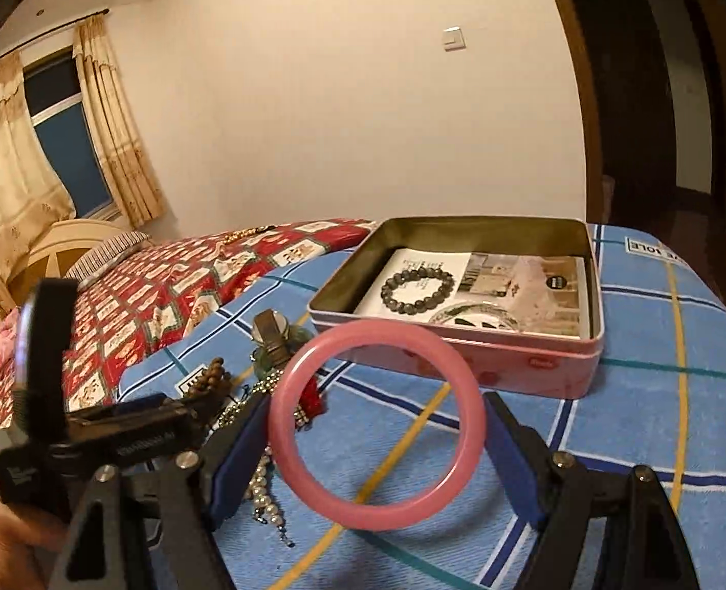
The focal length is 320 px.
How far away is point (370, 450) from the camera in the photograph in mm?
160

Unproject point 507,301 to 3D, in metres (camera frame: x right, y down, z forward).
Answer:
(0.113, 0.004, 0.228)

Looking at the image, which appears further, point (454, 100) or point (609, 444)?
point (454, 100)

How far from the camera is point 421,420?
0.551 feet

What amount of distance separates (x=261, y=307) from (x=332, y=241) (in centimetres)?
21.4

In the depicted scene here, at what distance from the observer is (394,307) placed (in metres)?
0.261

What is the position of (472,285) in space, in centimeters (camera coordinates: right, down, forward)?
(9.3, -0.9, 25.7)

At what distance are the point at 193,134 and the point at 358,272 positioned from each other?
89.73 inches

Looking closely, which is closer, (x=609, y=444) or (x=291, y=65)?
(x=609, y=444)

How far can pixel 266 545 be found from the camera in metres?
0.118

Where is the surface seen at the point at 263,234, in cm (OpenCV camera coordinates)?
(-21.0, -13.0, 63.5)

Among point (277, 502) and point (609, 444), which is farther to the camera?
point (277, 502)

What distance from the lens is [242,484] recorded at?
7.5cm

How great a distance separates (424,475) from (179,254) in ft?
3.027

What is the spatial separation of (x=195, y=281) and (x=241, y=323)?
236mm

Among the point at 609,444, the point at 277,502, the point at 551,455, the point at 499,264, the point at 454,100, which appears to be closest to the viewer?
the point at 551,455

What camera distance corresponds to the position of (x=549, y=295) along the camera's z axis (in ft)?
0.707

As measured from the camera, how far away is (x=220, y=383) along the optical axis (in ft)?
0.731

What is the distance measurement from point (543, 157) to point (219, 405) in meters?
1.238

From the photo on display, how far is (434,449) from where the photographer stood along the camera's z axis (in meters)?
0.149

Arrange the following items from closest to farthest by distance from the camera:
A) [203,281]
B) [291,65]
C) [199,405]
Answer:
[199,405], [203,281], [291,65]

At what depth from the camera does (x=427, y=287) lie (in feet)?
0.898

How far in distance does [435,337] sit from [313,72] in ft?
5.048
